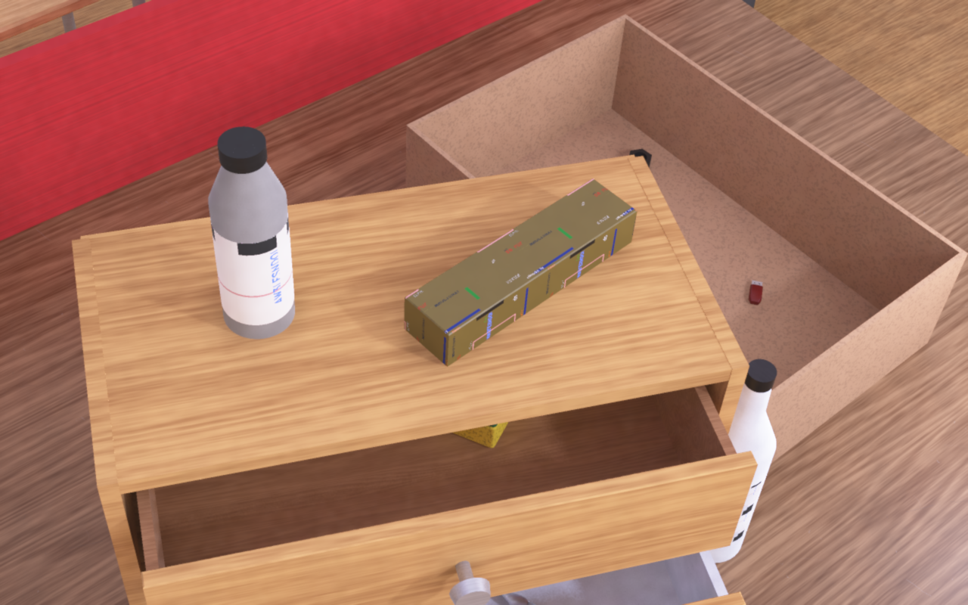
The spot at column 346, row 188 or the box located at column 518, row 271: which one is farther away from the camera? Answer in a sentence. Checking the spot at column 346, row 188 against the box located at column 518, row 271, the farther from the camera turns out to be the spot at column 346, row 188.
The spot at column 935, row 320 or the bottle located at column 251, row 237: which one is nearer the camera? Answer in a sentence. Out of the spot at column 935, row 320 and the bottle located at column 251, row 237, closest to the camera is the bottle located at column 251, row 237.
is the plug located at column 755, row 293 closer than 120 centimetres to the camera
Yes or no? no
